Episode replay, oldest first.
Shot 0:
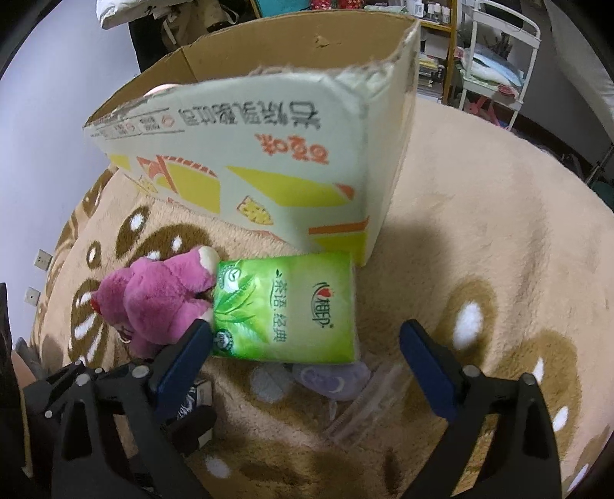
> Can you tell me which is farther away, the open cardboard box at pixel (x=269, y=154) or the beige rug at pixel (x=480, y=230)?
The beige rug.
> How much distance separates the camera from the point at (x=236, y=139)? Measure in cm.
Around 7.3 centimetres.
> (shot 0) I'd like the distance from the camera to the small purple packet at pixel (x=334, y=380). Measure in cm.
Around 11.3 centimetres.
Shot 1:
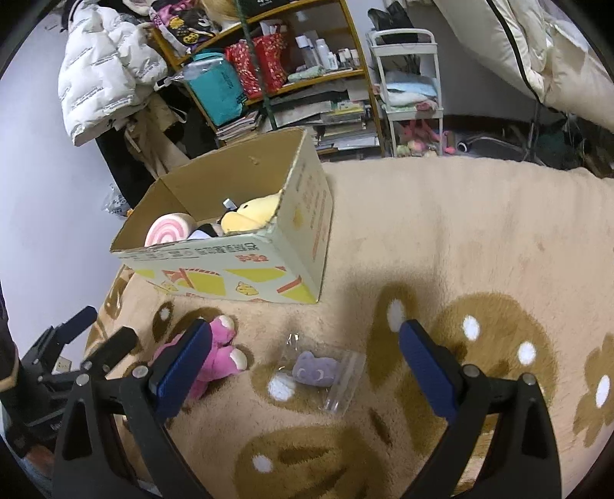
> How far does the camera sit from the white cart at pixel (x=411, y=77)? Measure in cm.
Around 61.1 centimetres.
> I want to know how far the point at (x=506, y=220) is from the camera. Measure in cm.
Around 19.9 centimetres.
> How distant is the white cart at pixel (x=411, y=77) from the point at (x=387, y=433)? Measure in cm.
Around 96.6 centimetres.
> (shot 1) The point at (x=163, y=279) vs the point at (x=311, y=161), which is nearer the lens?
The point at (x=311, y=161).
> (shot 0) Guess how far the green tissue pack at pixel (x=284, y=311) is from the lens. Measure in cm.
Around 10.4 centimetres.
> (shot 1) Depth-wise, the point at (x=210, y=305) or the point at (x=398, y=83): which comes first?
The point at (x=210, y=305).
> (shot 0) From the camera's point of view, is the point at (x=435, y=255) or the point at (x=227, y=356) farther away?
The point at (x=435, y=255).
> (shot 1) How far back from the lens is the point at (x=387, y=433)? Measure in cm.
Around 14.2 centimetres.
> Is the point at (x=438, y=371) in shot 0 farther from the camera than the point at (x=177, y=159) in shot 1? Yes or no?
No.
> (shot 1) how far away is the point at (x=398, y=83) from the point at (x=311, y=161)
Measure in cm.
Around 68.3 centimetres.
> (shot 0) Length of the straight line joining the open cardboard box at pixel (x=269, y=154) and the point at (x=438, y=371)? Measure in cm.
Around 9.8 centimetres.
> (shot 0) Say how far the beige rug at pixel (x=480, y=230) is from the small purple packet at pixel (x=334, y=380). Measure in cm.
Around 13.7 centimetres.
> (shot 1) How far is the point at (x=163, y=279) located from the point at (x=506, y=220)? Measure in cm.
Around 41.7 centimetres.
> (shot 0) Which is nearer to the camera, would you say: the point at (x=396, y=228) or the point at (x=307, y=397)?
The point at (x=307, y=397).
